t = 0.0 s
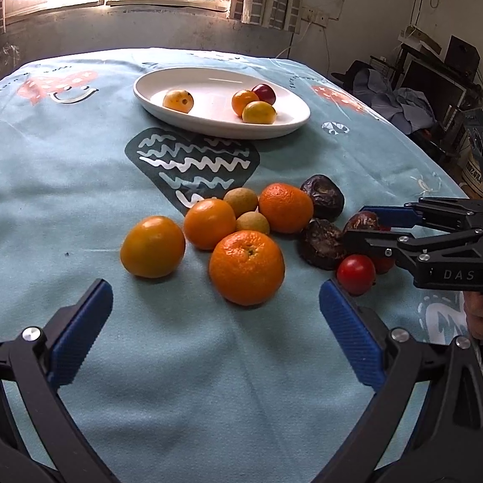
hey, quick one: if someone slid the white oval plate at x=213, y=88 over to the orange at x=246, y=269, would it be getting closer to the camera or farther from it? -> closer
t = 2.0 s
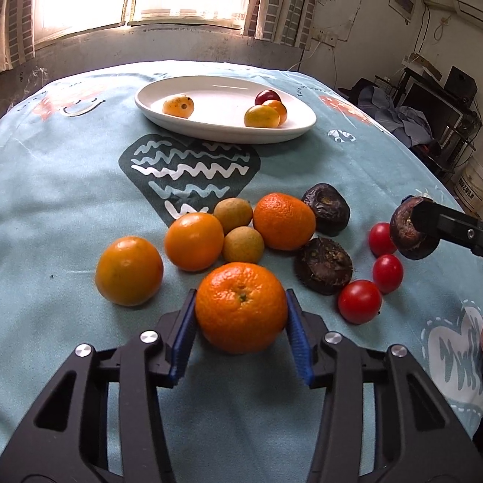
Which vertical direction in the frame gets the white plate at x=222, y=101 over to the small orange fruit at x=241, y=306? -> down
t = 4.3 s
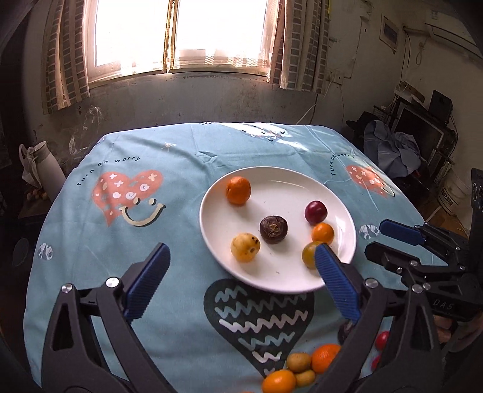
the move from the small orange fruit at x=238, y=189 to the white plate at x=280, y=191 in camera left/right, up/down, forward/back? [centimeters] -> right: 8.1 cm; down: 0.5 cm; forward: 4.9 cm
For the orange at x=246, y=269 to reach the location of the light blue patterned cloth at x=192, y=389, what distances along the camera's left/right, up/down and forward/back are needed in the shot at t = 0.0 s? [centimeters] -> left: 2.9 cm; down: 6.3 cm; back: 2.5 cm
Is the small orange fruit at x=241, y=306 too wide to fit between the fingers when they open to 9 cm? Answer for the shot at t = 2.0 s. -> no
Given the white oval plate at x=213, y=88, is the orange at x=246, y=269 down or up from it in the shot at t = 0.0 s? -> down
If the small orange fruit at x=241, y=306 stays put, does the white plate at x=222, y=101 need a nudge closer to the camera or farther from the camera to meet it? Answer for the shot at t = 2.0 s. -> closer
